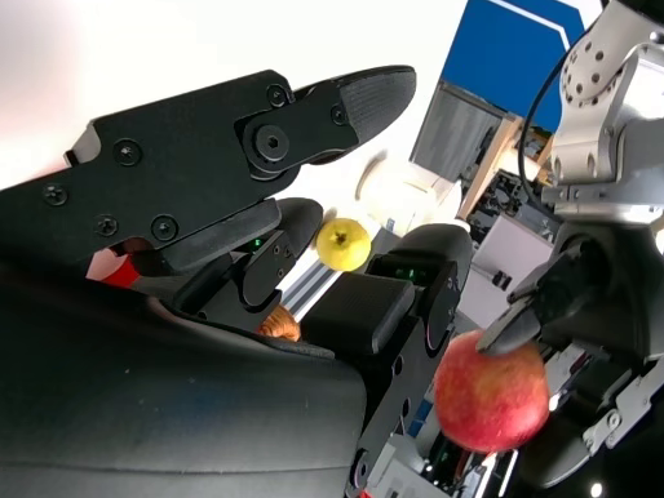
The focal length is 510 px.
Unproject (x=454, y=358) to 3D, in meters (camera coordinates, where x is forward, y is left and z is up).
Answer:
(0.291, -0.070, -0.063)

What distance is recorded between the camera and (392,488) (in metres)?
3.330

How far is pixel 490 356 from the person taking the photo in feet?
0.907

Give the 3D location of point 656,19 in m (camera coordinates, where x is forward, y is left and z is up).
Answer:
(0.269, -0.183, 0.129)

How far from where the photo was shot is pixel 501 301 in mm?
1695

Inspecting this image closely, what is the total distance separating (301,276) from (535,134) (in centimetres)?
111.3

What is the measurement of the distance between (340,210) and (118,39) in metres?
0.390

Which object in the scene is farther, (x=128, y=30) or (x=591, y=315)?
(x=591, y=315)

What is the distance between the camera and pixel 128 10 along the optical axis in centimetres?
20.6

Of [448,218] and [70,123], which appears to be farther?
[448,218]

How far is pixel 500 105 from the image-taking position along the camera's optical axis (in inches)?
47.32

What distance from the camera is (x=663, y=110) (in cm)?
28.4

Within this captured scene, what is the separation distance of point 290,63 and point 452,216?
30.7 cm

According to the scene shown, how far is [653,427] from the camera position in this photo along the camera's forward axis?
3.075 meters

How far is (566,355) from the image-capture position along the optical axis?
31.9 centimetres

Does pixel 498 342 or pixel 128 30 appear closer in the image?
pixel 128 30

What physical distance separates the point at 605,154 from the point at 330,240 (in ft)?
0.984
